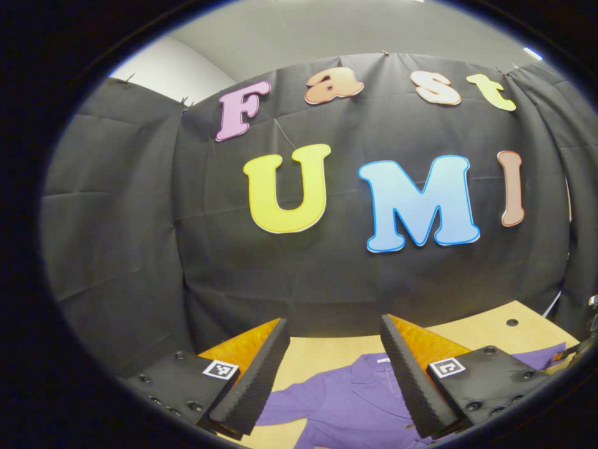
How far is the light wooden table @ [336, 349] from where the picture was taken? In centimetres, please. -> About 59.9 cm from the camera.
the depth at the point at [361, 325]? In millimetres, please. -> Roughly 651 mm.
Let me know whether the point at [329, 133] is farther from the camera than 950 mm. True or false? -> False
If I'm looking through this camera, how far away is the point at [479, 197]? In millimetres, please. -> Somewhere near 479 mm.
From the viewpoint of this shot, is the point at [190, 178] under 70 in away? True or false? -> True
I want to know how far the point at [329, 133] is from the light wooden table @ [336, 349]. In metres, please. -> Straight line: 0.932 m.
